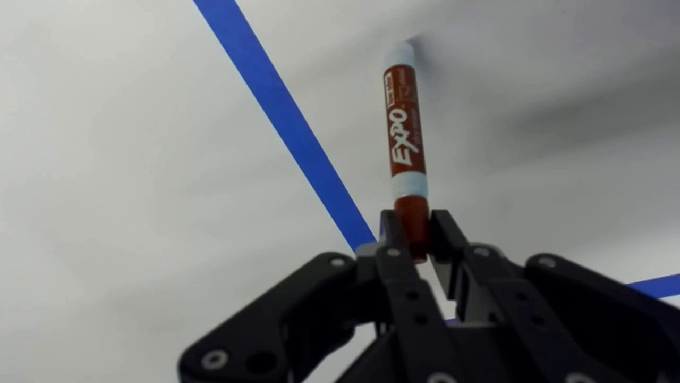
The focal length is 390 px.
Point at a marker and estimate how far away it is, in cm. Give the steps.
Position in the image: (405, 134)
Edges: (389, 154), (423, 151)
Apparent span = sqrt((423 - 389)**2 + (154 - 151)**2) = 34 px
True span ~ 1.6 cm
Depth = focal length * true span / apparent span = 390 * 1.6 / 34 = 18.4 cm
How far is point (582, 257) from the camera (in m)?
0.301
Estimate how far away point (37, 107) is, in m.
0.289
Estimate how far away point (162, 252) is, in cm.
36.4
